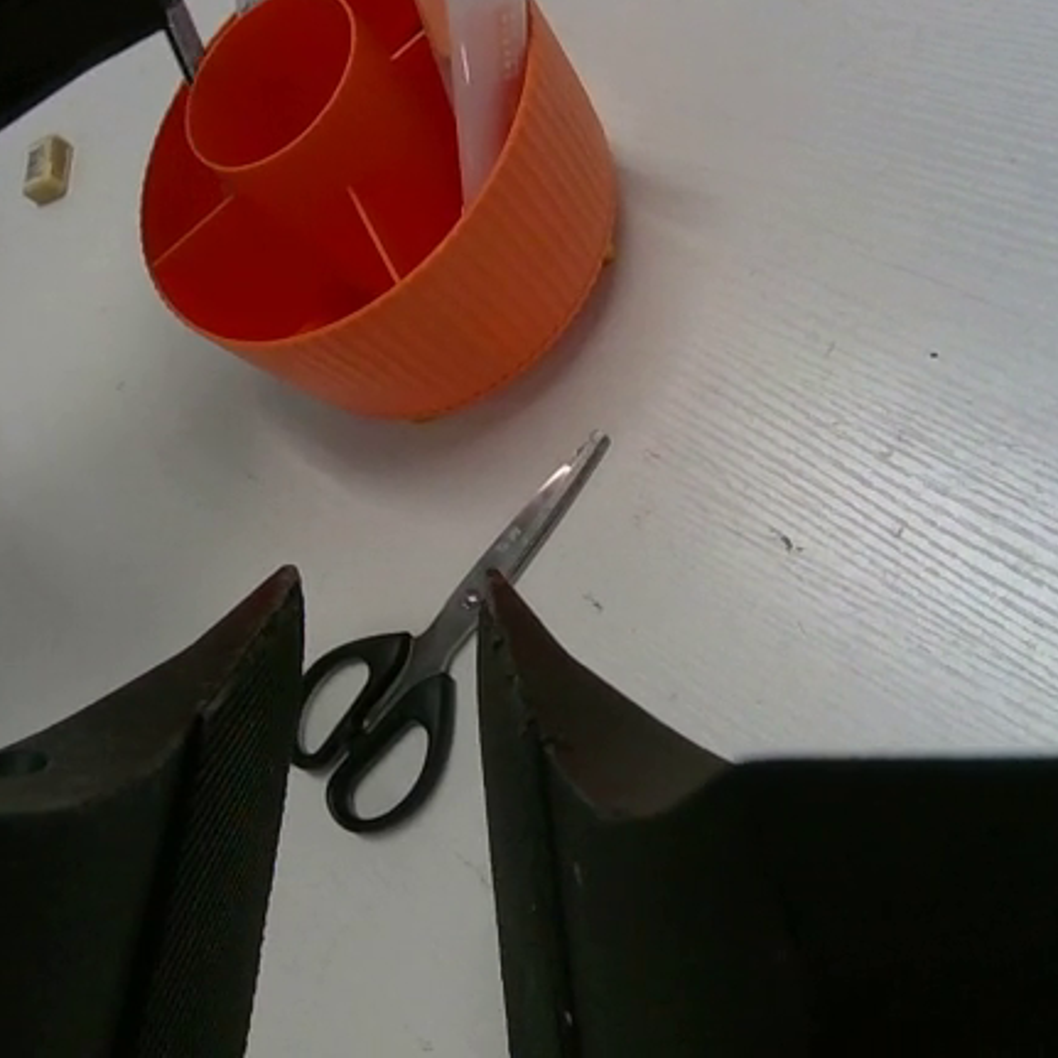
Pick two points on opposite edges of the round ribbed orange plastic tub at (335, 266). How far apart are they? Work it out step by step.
Physical size ≈ 13.8 cm
Edges: (197, 83), (592, 287)
Apparent size = √((592 - 197)² + (287 - 83)²) = 445 px
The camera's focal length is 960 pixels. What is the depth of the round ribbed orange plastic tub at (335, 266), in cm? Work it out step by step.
Distance from the camera = focal length × physical size / apparent size = 960 × 13.8 / 445 = 29.8 cm
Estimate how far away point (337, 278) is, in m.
0.353
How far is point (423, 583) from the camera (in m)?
0.343
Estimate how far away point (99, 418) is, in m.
0.460
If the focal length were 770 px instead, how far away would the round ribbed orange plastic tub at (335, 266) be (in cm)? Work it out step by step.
Distance from the camera = focal length × physical size / apparent size = 770 × 13.8 / 445 = 23.9 cm
